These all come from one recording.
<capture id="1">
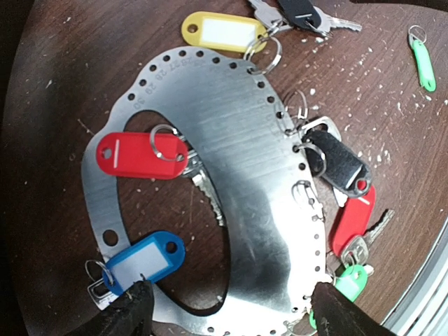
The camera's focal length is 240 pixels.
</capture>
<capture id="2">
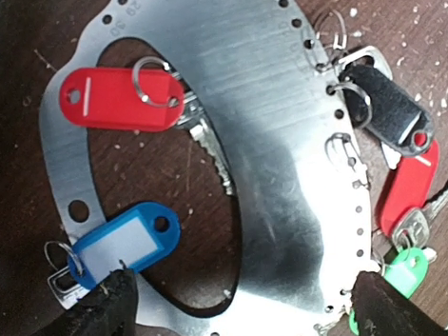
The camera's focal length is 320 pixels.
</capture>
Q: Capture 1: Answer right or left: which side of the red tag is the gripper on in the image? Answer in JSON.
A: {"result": "right"}
